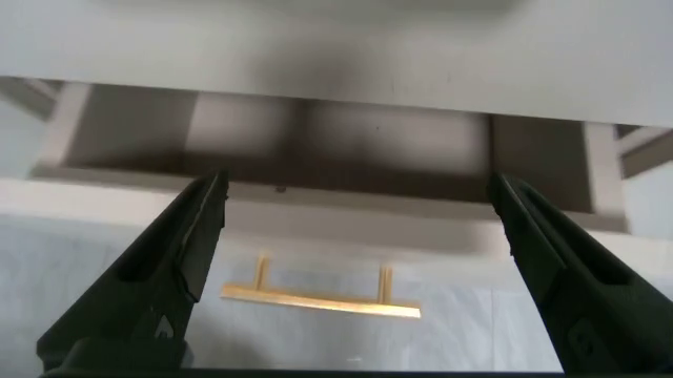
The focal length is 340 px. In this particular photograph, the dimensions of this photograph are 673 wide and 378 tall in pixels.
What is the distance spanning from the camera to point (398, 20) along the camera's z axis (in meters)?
0.153

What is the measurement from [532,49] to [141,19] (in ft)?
0.615

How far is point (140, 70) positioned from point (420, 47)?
0.152 metres

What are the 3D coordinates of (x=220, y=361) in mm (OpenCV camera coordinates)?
(-213, 323, 635)

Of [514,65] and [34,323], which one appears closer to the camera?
[514,65]

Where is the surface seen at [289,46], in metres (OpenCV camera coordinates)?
(-0.023, -0.072, 0.173)

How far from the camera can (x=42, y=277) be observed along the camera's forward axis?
70.3cm

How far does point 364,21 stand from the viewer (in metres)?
0.155

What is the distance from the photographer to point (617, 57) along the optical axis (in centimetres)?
16.6

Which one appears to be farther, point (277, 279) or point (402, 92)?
point (277, 279)

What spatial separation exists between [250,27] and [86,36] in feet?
0.275

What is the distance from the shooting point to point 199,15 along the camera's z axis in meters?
0.158

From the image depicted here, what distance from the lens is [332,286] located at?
671 mm

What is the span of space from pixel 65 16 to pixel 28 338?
0.783 meters

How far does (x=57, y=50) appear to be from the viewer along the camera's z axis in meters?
0.181

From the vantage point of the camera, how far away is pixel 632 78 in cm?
17.7

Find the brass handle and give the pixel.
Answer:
[321, 302]
